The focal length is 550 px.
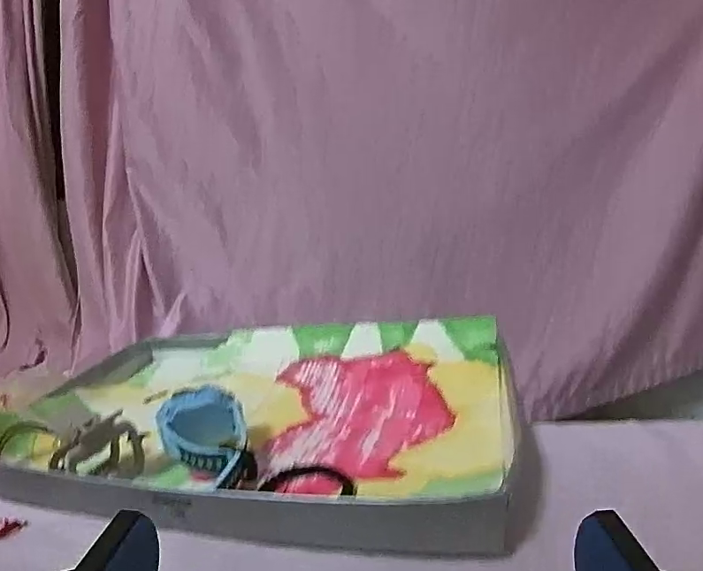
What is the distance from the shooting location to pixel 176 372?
48.7cm

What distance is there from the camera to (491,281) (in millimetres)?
1037

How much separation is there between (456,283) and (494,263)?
0.275ft

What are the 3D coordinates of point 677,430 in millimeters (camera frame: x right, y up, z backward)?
(219, -89, -307)

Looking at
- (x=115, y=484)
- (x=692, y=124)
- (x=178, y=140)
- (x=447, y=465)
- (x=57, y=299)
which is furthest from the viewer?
(x=57, y=299)

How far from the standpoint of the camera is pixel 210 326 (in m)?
1.03

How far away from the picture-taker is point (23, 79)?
1238 millimetres

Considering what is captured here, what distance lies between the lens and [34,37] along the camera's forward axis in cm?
122.7

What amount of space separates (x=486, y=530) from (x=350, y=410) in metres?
0.19

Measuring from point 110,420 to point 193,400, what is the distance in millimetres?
55

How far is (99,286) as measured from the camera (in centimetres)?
113.2

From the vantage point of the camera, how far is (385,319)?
3.508 feet

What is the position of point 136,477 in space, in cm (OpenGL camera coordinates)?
(-13.9, -11.9, -31.3)

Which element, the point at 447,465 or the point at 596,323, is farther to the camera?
the point at 596,323

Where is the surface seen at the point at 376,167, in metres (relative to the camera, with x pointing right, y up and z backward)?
(0.047, 0.232, -1.049)

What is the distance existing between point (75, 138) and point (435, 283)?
86.6cm

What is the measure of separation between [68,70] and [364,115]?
70.7 cm

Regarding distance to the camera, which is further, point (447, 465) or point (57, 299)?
point (57, 299)

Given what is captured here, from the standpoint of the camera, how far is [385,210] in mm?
1055

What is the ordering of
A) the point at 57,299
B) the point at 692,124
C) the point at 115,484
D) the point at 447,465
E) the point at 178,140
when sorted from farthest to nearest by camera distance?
the point at 57,299
the point at 178,140
the point at 692,124
the point at 447,465
the point at 115,484

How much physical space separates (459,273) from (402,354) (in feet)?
2.07

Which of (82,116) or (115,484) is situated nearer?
(115,484)

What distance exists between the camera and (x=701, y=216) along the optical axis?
3.019 ft
